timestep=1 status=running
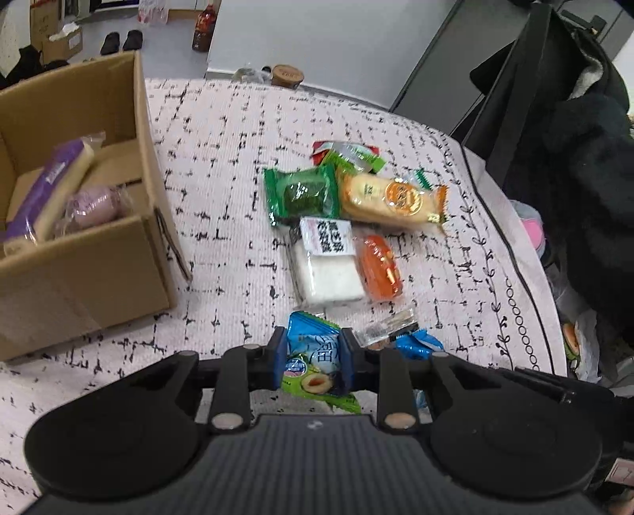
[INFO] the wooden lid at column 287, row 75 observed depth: 101.6 centimetres
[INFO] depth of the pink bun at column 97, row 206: 16.0 centimetres
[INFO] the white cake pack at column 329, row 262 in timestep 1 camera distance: 20.7 centimetres
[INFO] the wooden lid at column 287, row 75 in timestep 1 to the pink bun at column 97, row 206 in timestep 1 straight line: 112.2 centimetres
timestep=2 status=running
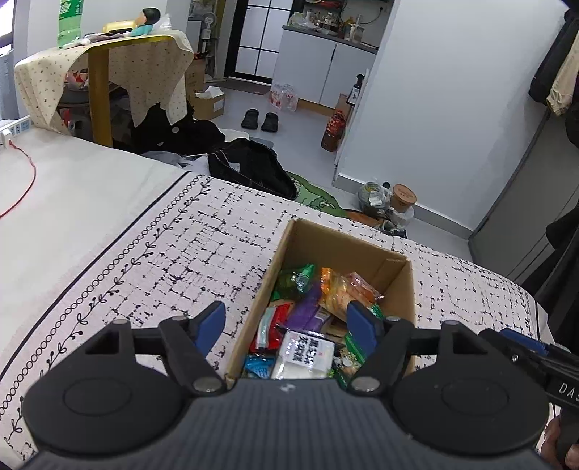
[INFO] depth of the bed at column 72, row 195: 38.4 centimetres
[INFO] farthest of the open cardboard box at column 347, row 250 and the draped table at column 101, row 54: The draped table
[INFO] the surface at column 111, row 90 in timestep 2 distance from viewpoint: 89.1 centimetres
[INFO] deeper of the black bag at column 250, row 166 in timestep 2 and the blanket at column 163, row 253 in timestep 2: The black bag
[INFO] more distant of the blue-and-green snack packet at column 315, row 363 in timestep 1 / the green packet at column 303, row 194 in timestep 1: The green packet
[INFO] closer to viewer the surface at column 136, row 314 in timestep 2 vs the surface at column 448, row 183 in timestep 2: The surface at column 136, row 314 in timestep 2
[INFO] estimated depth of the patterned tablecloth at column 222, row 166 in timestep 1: 25.1 centimetres
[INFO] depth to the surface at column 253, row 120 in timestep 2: 172.4 centimetres
